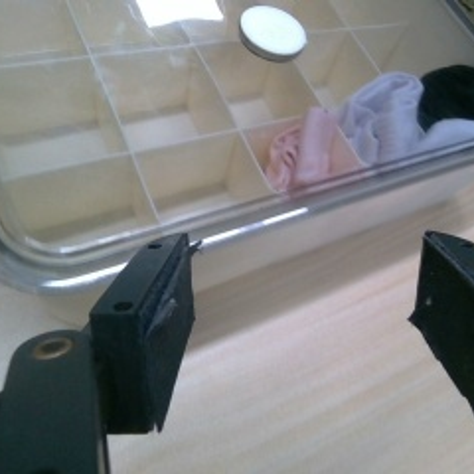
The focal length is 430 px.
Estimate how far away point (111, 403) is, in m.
0.07
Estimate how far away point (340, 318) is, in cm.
24.4
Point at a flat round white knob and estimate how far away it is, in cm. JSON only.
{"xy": [271, 32], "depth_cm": 21.6}
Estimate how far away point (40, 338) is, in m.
0.07
